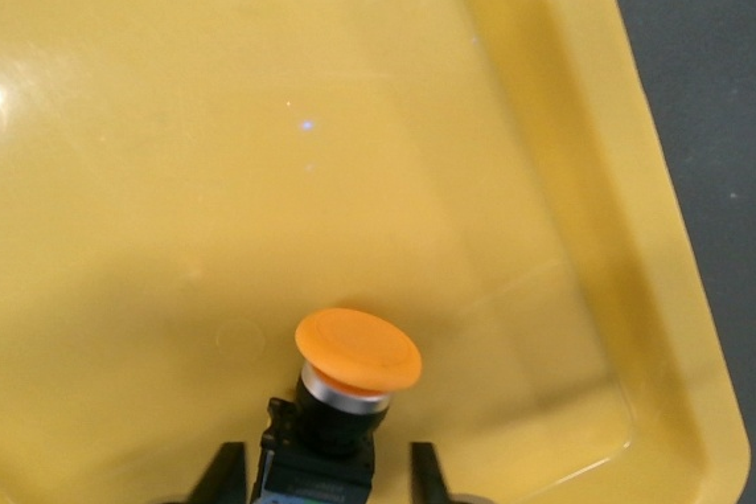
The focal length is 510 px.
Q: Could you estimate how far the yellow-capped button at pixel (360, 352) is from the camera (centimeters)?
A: 15
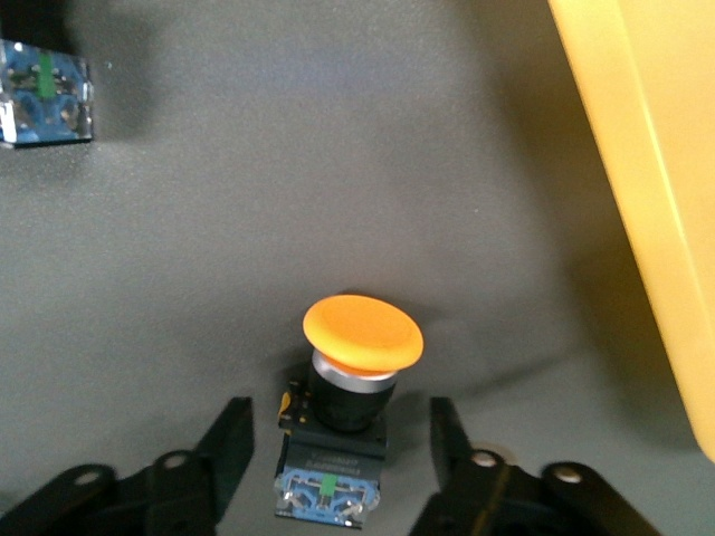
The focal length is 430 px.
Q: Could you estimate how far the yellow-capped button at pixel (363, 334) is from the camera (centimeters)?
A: 14
